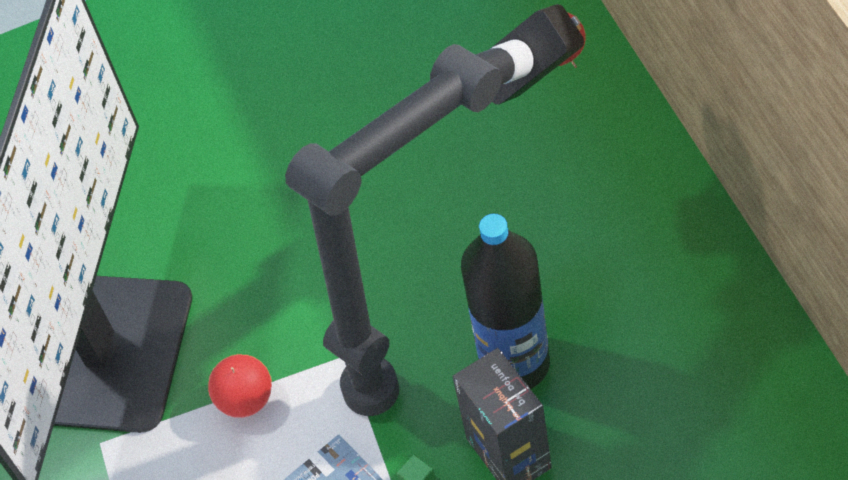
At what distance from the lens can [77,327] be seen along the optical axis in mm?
2125

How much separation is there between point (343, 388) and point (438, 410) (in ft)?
0.395

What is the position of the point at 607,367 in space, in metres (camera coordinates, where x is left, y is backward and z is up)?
(-0.227, -2.176, -0.158)

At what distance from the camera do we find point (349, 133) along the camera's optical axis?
242.0 centimetres

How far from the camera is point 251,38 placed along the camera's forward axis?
2535 mm

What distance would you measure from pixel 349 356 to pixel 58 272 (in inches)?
13.94

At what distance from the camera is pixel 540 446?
2048 millimetres

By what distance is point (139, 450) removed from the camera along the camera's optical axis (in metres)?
2.191

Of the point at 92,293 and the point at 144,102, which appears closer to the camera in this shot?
the point at 92,293

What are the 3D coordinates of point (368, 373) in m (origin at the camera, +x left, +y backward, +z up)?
(0.066, -2.092, -0.159)

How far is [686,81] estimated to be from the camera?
7.442 feet

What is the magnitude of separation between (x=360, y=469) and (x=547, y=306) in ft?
1.056

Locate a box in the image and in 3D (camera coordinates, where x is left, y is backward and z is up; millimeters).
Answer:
[503,419], at (-89, -1970, -201)

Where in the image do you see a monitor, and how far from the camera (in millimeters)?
(62,250), 2064 millimeters

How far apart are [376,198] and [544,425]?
0.479 metres

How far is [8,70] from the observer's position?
2.558 m

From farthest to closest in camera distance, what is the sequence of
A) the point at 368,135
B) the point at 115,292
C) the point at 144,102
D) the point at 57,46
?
the point at 144,102, the point at 115,292, the point at 57,46, the point at 368,135

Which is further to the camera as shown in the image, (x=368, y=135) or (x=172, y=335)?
(x=172, y=335)

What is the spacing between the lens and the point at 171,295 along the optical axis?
229.9 cm
